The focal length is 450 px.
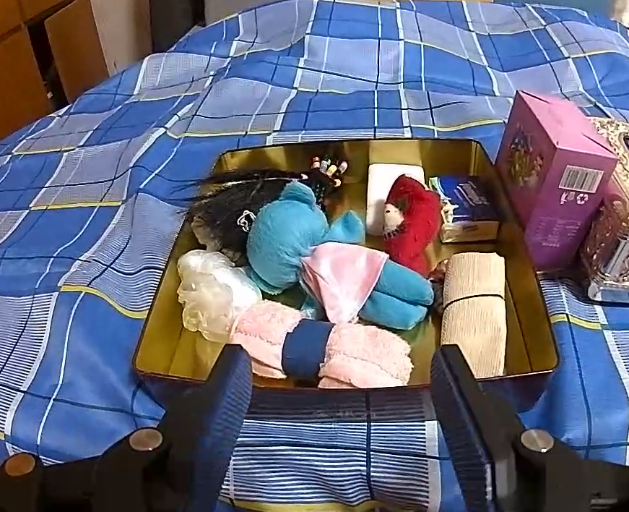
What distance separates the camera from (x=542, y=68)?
0.716 meters

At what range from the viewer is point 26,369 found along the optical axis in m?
0.339

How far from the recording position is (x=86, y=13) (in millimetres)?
1216

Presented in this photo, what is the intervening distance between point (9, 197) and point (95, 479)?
663 millimetres

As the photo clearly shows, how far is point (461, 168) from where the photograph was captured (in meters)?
0.449

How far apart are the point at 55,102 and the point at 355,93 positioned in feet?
3.333

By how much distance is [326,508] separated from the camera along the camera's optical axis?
0.825 ft

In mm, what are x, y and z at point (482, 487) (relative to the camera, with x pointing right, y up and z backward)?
(31, -44, -71)

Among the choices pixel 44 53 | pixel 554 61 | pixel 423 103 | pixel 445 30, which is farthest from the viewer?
pixel 44 53

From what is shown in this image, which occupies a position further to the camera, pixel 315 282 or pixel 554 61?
pixel 554 61

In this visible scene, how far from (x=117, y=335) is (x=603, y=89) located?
845mm

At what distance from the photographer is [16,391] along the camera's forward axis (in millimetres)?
320

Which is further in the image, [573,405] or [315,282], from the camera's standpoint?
[315,282]

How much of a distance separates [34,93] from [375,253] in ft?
3.876

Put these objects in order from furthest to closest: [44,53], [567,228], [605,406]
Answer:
[44,53]
[567,228]
[605,406]

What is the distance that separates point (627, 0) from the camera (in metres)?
0.961

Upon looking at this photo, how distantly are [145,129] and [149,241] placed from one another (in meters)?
0.282

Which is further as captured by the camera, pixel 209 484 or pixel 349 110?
pixel 349 110

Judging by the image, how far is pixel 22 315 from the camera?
0.384 m

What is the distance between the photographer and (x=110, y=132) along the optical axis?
0.652 meters

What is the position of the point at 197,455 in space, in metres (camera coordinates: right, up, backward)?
(-0.023, -0.039, -0.078)

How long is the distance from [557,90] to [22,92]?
4.229 ft

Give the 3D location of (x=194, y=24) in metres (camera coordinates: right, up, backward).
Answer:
(-0.359, 0.668, -1.135)
